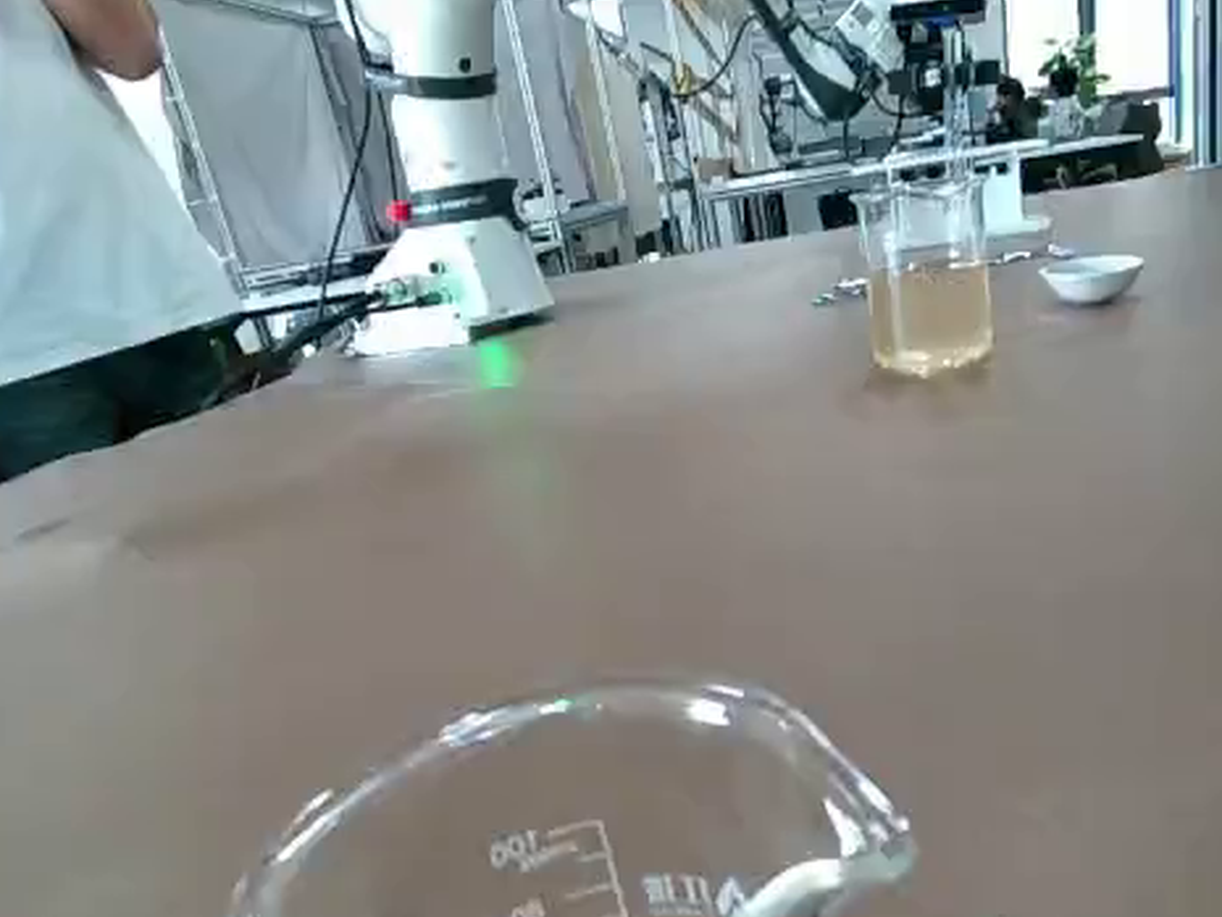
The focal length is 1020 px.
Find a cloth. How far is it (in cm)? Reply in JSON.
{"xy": [51, 248], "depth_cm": 113.8}
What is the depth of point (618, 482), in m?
0.481
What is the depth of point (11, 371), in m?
1.124
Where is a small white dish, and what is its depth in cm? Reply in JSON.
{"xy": [1086, 282], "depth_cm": 67.3}
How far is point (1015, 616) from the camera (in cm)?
28.5
